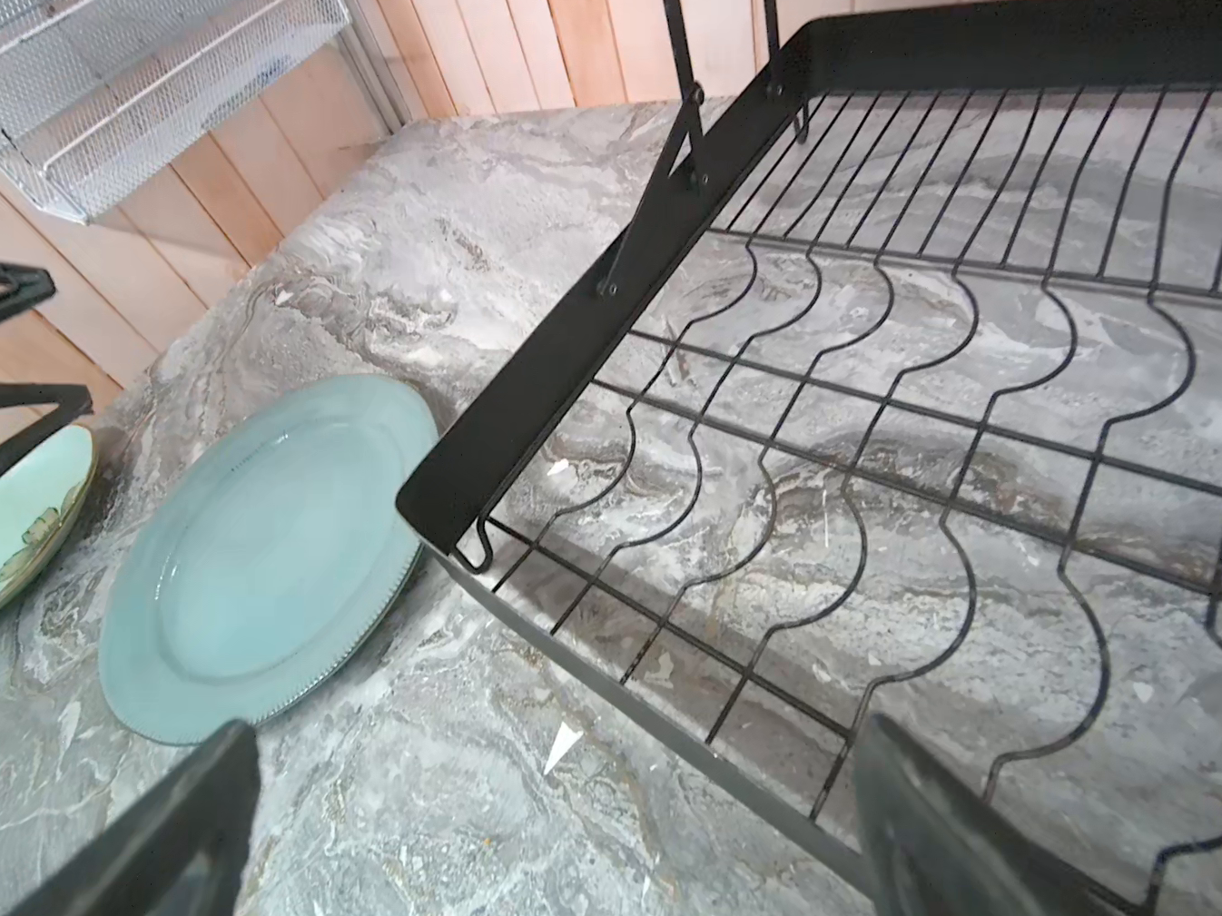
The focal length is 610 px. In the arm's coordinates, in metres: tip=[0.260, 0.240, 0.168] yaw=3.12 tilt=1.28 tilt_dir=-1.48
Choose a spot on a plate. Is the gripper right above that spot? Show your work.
Plate: pixel (264, 571)
Spot straight below the gripper: (714, 912)
Offset right in the picture ~ -0.236 m
Offset up in the picture ~ 0.164 m
Picture right, in the arm's axes = (cos(yaw), sin(yaw)) = (cos(3.12), sin(3.12)) = (-1.000, 0.022)
Picture up, in the arm's axes = (-sin(yaw), cos(yaw)) = (-0.022, -1.000)
Move = offset right * picture right + offset up * picture up = -0.236 * (-1.000, 0.022) + 0.164 * (-0.022, -1.000) = (0.232, -0.169) m
Target = tip + move = (0.260, 0.240) + (0.232, -0.169) = (0.492, 0.071) m
Distance to move = sqrt(0.232**2 + (-0.169)**2) = 0.287 m
Lined up (within 0.02 m)? 0.287 >= 0.02, so no
